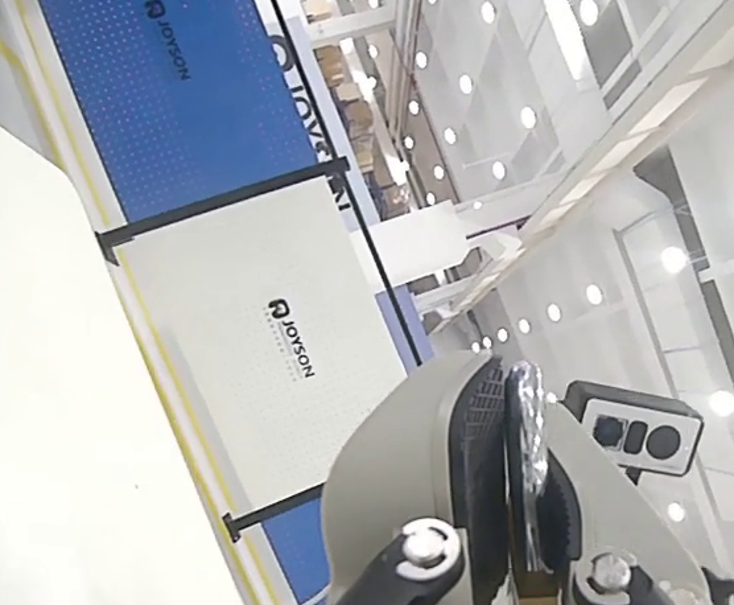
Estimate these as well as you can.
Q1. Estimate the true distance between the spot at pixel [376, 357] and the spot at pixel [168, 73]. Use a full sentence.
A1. The estimated distance from the spot at pixel [168, 73] to the spot at pixel [376, 357] is 111 cm.

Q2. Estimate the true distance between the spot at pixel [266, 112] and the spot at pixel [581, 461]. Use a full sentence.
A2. The estimated distance from the spot at pixel [581, 461] to the spot at pixel [266, 112] is 229 cm.

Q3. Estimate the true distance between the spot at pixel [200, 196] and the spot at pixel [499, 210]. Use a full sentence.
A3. The estimated distance from the spot at pixel [499, 210] to the spot at pixel [200, 196] is 524 cm.

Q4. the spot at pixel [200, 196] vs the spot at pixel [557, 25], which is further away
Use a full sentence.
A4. Of the spot at pixel [200, 196] and the spot at pixel [557, 25], the more remote from the camera is the spot at pixel [557, 25].

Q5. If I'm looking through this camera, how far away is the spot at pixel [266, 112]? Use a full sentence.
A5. The spot at pixel [266, 112] lies at roughly 230 cm from the camera.

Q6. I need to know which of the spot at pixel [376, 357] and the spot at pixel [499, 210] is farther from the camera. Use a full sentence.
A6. Seen from the camera, of the spot at pixel [376, 357] and the spot at pixel [499, 210] the further one is the spot at pixel [499, 210].

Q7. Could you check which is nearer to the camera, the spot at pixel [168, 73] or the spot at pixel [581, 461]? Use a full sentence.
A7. In the comparison between the spot at pixel [168, 73] and the spot at pixel [581, 461], the closer to the camera is the spot at pixel [581, 461].

